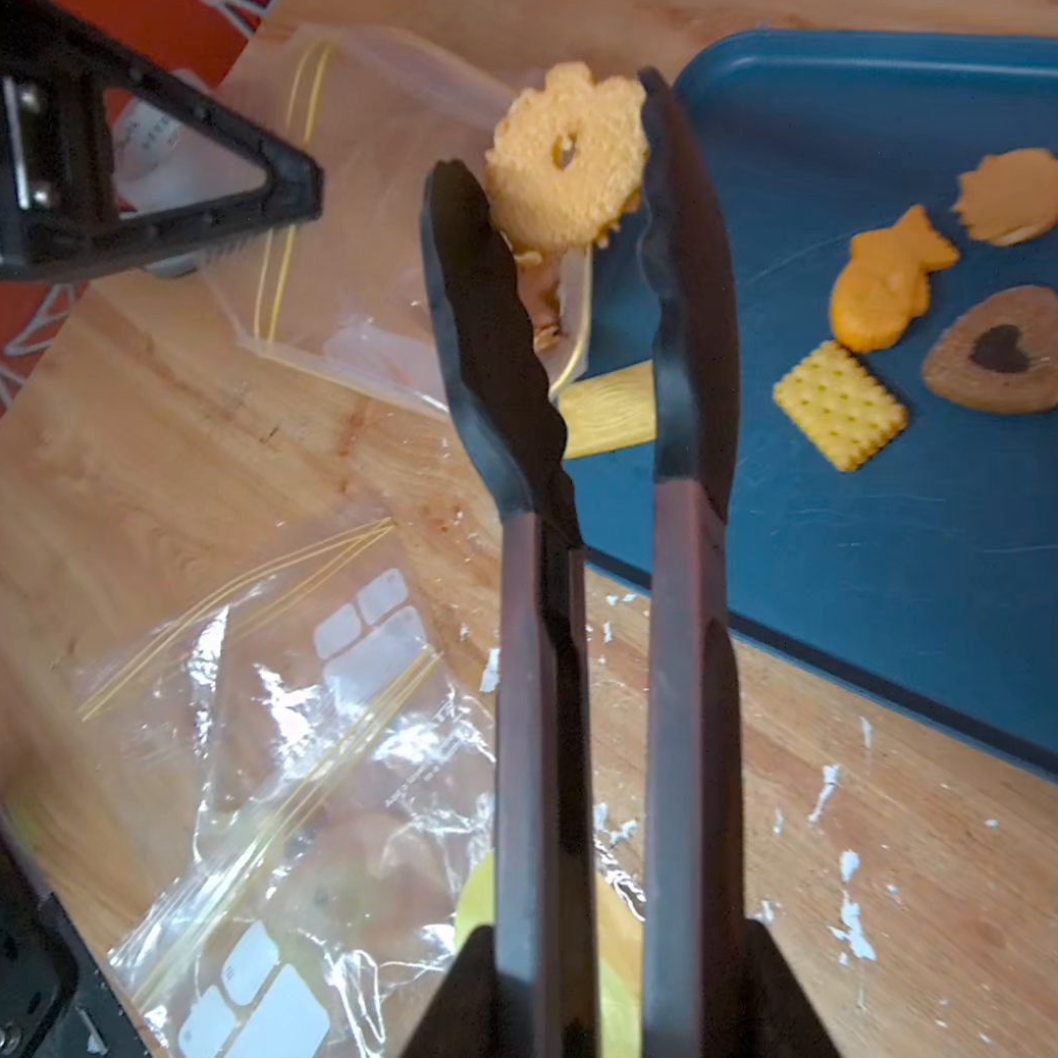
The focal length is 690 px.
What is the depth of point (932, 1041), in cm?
22.4
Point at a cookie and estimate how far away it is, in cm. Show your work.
Location: (998, 365)
Opposite edges: (983, 302), (1010, 414)
Apparent size = sqrt((1010 - 983)^2 + (414 - 302)^2) = 115 px
Actual size: about 4.5 cm
Depth = focal length * actual size / apparent size = 690 * 4.5 / 115 = 27.0 cm
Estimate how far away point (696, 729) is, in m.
0.081
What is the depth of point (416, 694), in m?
0.325
